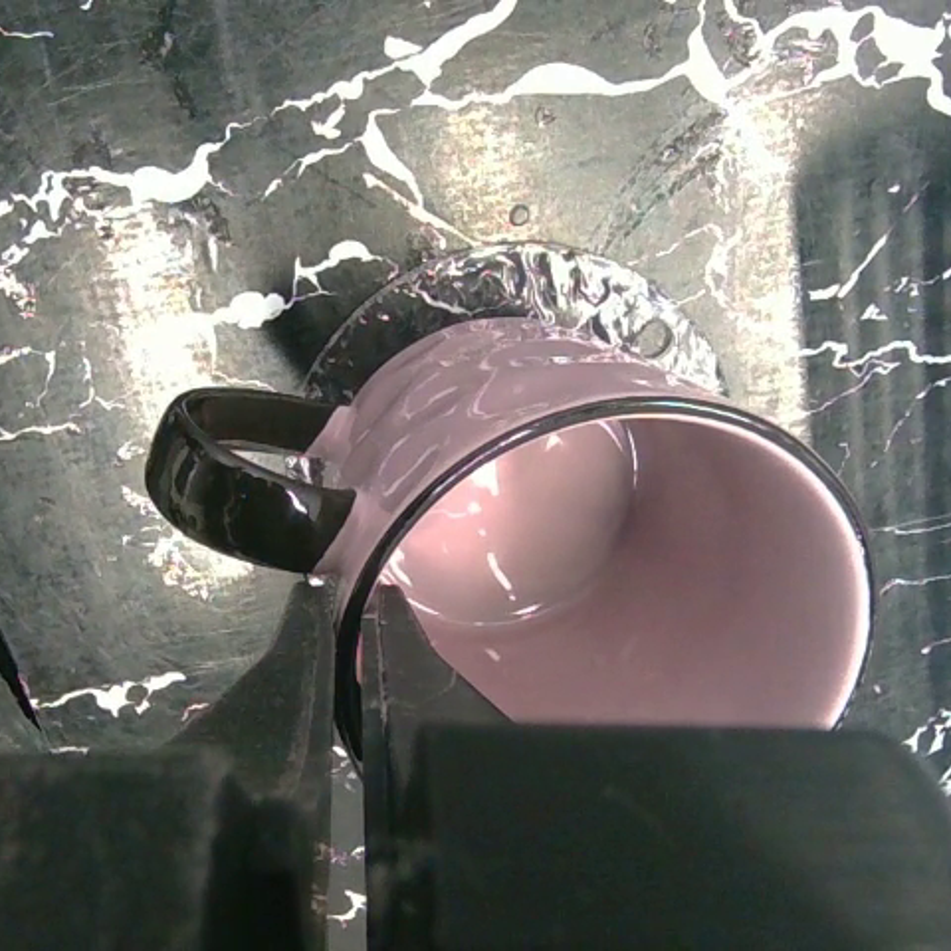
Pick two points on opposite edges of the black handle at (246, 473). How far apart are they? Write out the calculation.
Real span ≈ 3.5 cm
Endpoints: (151, 451), (354, 498)
Span in the image = sqrt((354 - 151)^2 + (498 - 451)^2) = 208 px
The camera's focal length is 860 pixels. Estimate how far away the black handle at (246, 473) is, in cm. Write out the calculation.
Depth = focal length * real span / span in the image = 860 * 3.5 / 208 = 14.5 cm
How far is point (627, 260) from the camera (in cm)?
20.6
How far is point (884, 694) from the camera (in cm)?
25.6
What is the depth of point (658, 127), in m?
0.195
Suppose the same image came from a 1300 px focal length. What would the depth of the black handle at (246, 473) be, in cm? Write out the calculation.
Depth = focal length * real span / span in the image = 1300 * 3.5 / 208 = 21.9 cm
